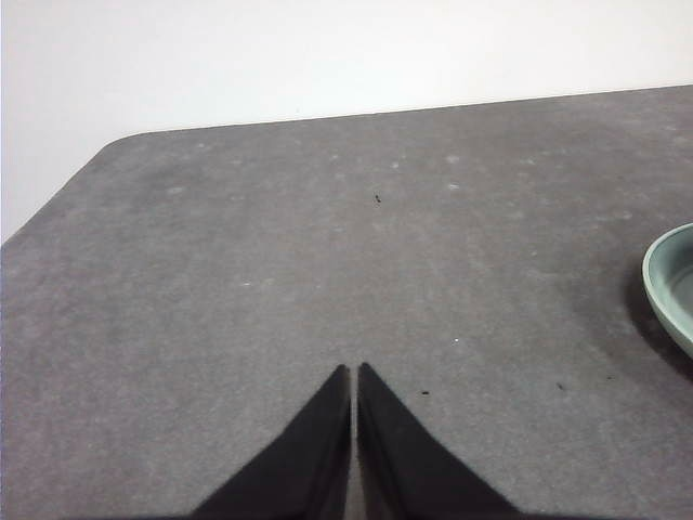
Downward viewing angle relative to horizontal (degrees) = 33
